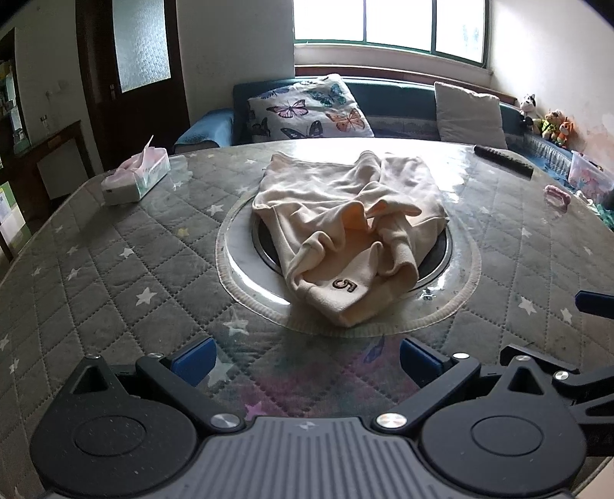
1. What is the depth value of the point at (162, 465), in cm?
4.2
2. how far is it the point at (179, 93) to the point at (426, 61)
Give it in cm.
216.7
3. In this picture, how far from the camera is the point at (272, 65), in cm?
153.7
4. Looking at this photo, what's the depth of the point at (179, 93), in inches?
62.4
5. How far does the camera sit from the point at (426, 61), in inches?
77.8
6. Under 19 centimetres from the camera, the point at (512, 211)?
no
